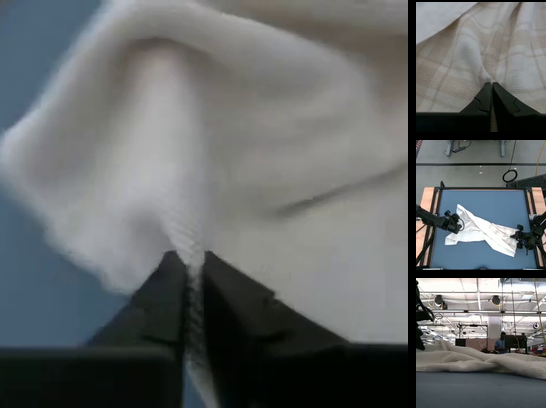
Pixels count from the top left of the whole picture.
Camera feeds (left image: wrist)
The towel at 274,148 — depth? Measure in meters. 0.152 meters.
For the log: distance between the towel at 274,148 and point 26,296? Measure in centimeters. 13.8 centimeters.
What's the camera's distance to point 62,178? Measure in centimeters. 15.8 centimeters.
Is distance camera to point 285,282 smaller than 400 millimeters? Yes.
